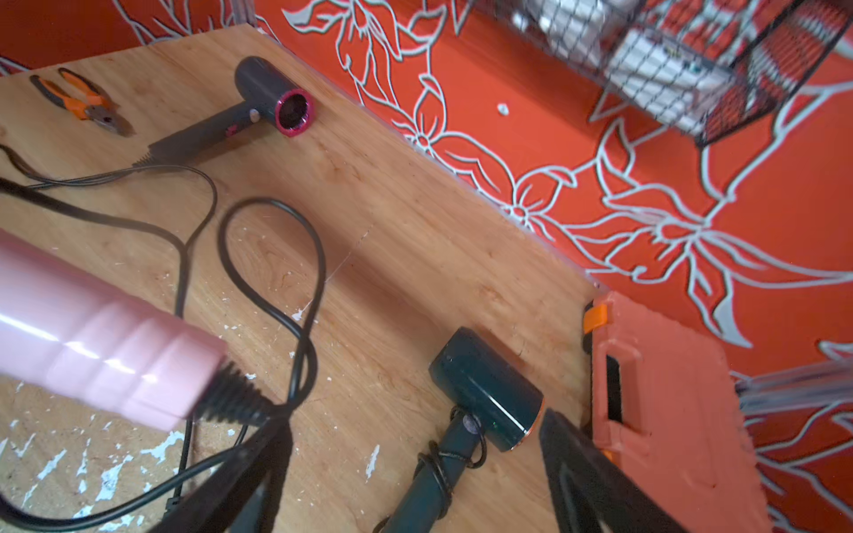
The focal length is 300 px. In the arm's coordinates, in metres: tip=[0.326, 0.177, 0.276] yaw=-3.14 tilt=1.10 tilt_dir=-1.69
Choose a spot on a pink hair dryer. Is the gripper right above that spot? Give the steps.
Pink hair dryer: at (63, 354)
Going straight down, the gripper lands at: (354, 469)
Offset right in the image: about -0.114 m
Offset up in the image: about 0.017 m
Image right, in the arm's axes = (cos(yaw), sin(yaw)) = (cos(-3.14), sin(-3.14)) = (-1.000, -0.002)
Image up, in the arm's axes = (-sin(yaw), cos(yaw)) = (0.002, -1.000)
Move = offset right * image right + offset up * image up = -0.114 * (-1.000, -0.002) + 0.017 * (0.002, -1.000) = (0.114, -0.017) m
New position = tip + move = (0.326, 0.177) + (0.114, -0.017) = (0.440, 0.160) m
Distance to move = sqrt(0.114^2 + (-0.017)^2) = 0.115 m
Lined up (within 0.02 m)? 0.115 >= 0.02, so no
